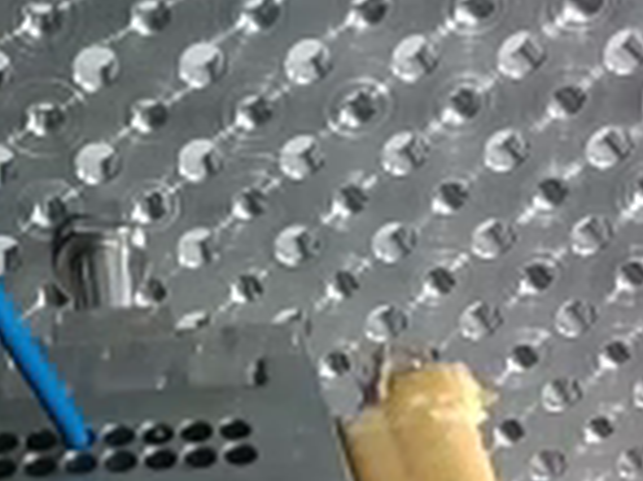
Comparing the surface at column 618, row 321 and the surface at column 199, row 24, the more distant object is the surface at column 618, row 321.
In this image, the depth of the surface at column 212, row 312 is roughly 27.2 cm.
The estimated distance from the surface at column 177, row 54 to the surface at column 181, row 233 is 3.8 cm.
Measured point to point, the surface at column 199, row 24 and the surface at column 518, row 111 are 6.5 cm apart.
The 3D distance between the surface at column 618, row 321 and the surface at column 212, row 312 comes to 8.6 cm.
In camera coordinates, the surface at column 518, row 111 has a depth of 26.2 cm.
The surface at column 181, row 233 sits 26.2 cm from the camera.
